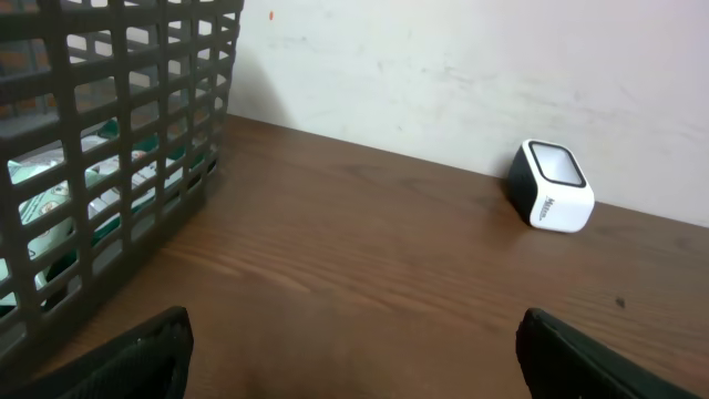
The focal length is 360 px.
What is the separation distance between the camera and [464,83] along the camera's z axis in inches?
22.19

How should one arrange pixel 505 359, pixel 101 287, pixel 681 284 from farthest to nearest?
pixel 681 284 → pixel 505 359 → pixel 101 287

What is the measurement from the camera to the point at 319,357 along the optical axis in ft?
0.89

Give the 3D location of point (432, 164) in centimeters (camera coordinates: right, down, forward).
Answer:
(13.0, -6.2, 62.1)

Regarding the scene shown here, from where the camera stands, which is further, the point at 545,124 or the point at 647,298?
the point at 545,124

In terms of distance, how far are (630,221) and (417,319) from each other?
494 millimetres

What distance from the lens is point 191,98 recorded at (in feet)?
0.94

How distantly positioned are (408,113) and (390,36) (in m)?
0.12

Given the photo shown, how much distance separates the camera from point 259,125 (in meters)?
0.61

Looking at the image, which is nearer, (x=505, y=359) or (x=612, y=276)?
(x=505, y=359)

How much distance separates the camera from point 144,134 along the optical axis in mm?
241

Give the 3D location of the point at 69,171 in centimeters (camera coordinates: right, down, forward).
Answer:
(-14.8, -1.5, 18.3)

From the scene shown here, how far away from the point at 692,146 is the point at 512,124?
27.9cm

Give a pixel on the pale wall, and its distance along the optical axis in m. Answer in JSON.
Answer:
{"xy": [444, 67], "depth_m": 0.556}

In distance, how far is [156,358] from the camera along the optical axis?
79 mm

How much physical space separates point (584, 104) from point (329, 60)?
404 millimetres

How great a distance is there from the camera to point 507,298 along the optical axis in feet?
1.22

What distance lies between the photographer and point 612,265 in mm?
468
